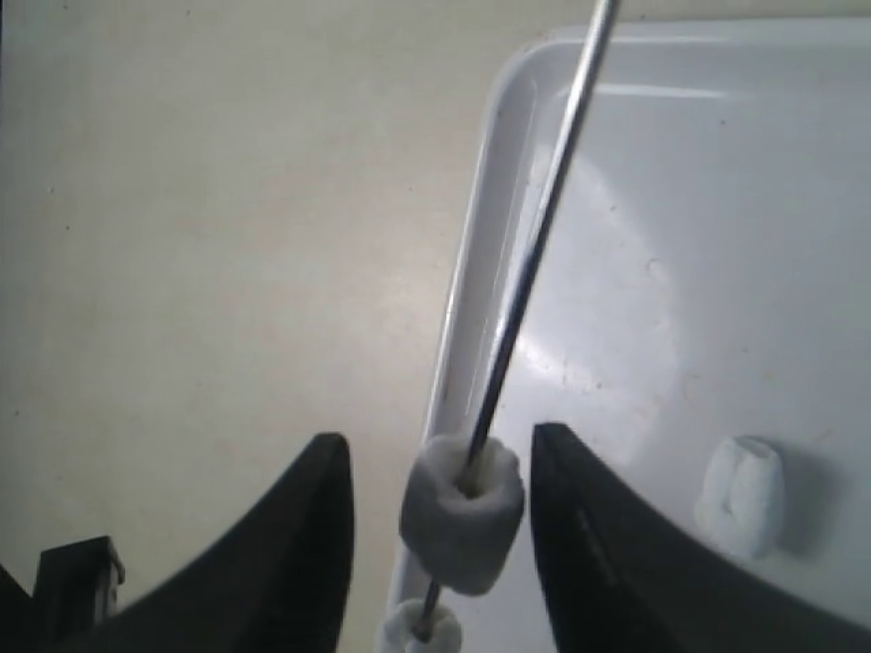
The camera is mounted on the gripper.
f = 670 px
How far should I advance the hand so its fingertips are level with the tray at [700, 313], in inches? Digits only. 3.3
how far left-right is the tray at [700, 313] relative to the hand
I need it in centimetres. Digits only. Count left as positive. -7.9
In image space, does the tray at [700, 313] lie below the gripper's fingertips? no
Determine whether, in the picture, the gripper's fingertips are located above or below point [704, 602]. above
